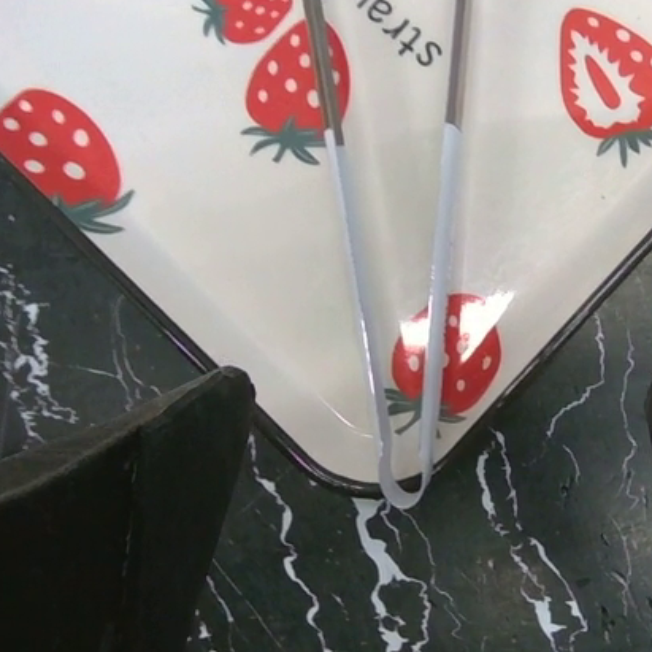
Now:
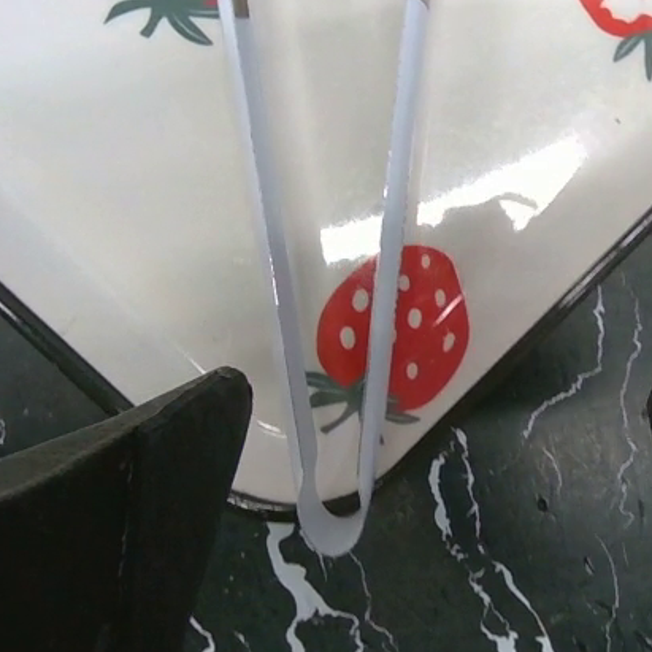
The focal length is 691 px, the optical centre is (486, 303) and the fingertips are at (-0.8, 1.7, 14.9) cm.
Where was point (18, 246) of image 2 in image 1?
[192, 305]
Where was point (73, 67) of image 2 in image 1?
[229, 185]
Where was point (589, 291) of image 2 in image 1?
[586, 318]
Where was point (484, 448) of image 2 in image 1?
[518, 445]
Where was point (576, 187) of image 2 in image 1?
[575, 246]
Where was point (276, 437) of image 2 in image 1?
[364, 436]
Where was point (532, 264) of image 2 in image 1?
[543, 303]
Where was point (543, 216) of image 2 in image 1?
[551, 268]
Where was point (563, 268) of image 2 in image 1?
[566, 304]
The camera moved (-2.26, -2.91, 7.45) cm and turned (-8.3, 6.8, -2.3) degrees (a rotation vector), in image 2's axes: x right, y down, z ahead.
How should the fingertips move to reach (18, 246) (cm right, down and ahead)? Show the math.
Match in image 1: (192, 305)
Lens distortion: small
With the camera's turn undone = (192, 305) rotated by (8.3, -6.8, 2.3) degrees = (87, 187)
Disparity in x = 87 − 18 = 69 px
Pixels from centre = 87 − 486 = -399 px
Depth = (focal length × move right − pixels from centre × move ahead) ÷ disparity = (691 × (-2.26) − (-399) × 7.45) ÷ 69 = (-1561.66 − (-2972.55)) ÷ 69 = 1410.89 ÷ 69 = 20.4 cm
Right of the camera ≈ -14.0 cm
Down from the camera ≈ -1.7 cm
From the fingertips = (right, down, depth) − fingertips = (-14.0, -1.7, 20.4) − (-0.8, 1.7, 14.9) = (-13.2, -3.4, 5.5) cm
Between the fingers? no
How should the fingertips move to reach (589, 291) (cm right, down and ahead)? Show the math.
Match in image 1: (586, 318)
Lens distortion: small
With the camera's turn undone = (586, 318) rotated by (8.3, -6.8, 2.3) degrees = (505, 220)
Disparity in x = 505 − 589 = -84 px
Pixels from centre = 505 − 486 = 19 px
Depth = (focal length × move right − pixels from centre × move ahead) ÷ disparity = (691 × (-2.26) − 19 × 7.45) ÷ (-84) = (-1561.66 − 141.55) ÷ (-84) = -1703.21 ÷ (-84) = 20.3 cm
Right of the camera = (x − centre x) × depth ÷ focal length = (589 − 486) × 20.3 ÷ 691 = 3.0 cm
Down from the camera = (y − centre y) × depth ÷ focal length = (291 − 303) × 20.3 ÷ 691 = -0.4 cm
From the fingertips = (right, down, depth) − fingertips = (3.0, -0.4, 20.3) − (-0.8, 1.7, 14.9) = (3.8, -2.1, 5.4) cm
Between the fingers? no
